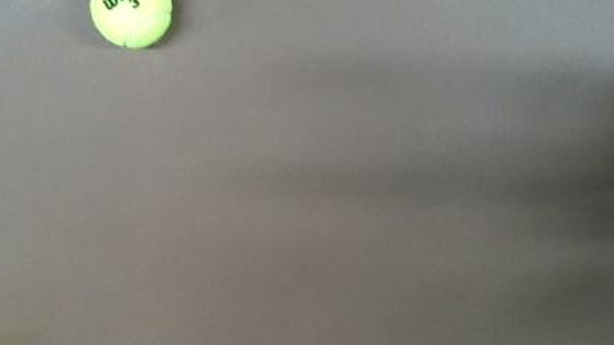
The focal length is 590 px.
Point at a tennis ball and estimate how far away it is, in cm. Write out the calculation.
Position in the image: (131, 6)
Edge pixels: (90, 6), (170, 6)
Apparent size = 170 − 90 = 80 px
True size ≈ 6.6 cm
Distance = focal length × true size / apparent size = 590 × 6.6 / 80 = 48.7 cm
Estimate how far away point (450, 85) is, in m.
0.56
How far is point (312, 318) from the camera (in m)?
0.62
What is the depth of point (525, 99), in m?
0.56
